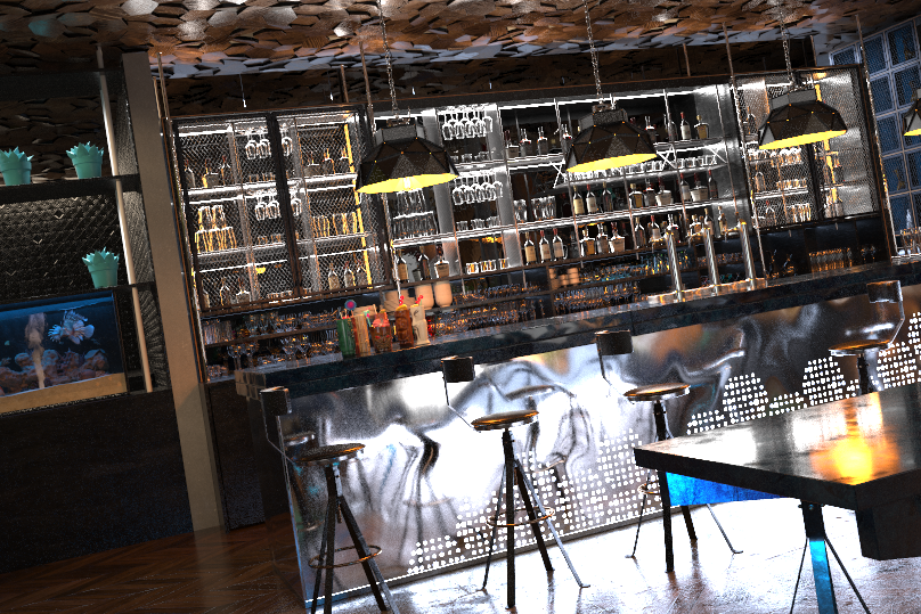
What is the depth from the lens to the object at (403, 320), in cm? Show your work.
Opposite edges: (401, 298), (406, 348)
Actual size across the line of sight ≈ 27.0 cm
Size in pixels = √((406 - 401)² + (348 - 298)²) = 50 px
Focal length ≈ 1010 px
Depth = focal length × actual size / size in pixels = 1010 × 27.0 / 50 = 545.4 cm
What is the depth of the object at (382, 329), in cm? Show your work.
Opposite edges: (380, 305), (385, 351)
Actual size across the line of sight ≈ 25.5 cm
Size in pixels = √((385 - 380)² + (351 - 305)²) = 46 px
Depth = focal length × actual size / size in pixels = 1010 × 25.5 / 46 = 559.9 cm
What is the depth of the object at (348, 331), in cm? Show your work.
Opposite edges: (344, 310), (348, 357)
Actual size across the line of sight ≈ 25.3 cm
Size in pixels = √((348 - 344)² + (357 - 310)²) = 47 px
Depth = focal length × actual size / size in pixels = 1010 × 25.3 / 47 = 543.7 cm
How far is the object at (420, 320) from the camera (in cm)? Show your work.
Opposite edges: (420, 295), (426, 345)
Actual size across the line of sight ≈ 26.8 cm
Size in pixels = √((426 - 420)² + (345 - 295)²) = 50 px
Depth = focal length × actual size / size in pixels = 1010 × 26.8 / 50 = 541.4 cm
